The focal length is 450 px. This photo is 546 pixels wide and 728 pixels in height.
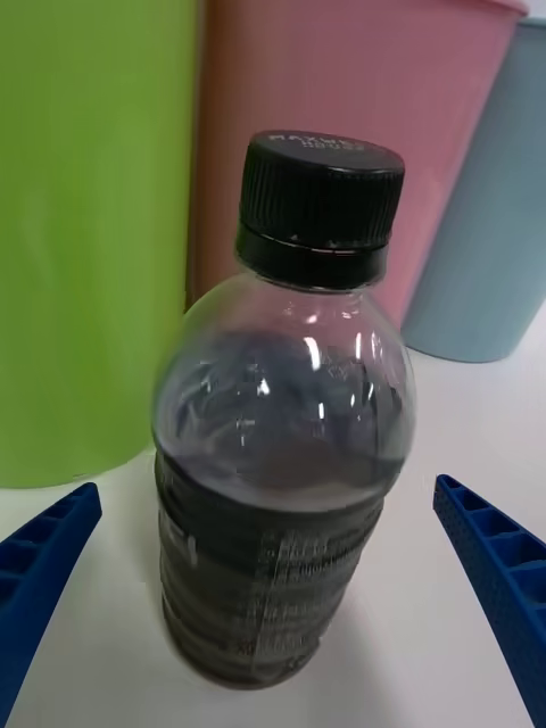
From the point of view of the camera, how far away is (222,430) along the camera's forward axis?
0.098 meters

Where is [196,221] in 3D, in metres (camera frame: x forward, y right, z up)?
(0.249, -0.042, 0.081)

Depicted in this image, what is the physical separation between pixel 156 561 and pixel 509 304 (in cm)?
30.0

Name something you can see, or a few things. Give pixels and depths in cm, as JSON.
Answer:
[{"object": "bottle", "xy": [286, 455], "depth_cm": 9.5}]

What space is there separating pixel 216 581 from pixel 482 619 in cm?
14.6

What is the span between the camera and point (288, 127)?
19.4cm

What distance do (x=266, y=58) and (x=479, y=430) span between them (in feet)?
0.843

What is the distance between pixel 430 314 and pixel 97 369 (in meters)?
0.257

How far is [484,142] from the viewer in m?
0.275

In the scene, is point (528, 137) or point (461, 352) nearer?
point (528, 137)

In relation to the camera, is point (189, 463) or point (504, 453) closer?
point (189, 463)

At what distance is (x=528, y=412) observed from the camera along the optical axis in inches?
12.96

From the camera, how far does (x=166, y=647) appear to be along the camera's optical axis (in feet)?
0.576

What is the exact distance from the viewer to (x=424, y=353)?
37.4cm

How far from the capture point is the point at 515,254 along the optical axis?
309 millimetres

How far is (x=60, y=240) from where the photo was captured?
15.7 centimetres

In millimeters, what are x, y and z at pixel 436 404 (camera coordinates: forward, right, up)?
(325, 120, -28)

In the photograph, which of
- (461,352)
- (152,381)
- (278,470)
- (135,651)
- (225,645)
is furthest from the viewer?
(461,352)
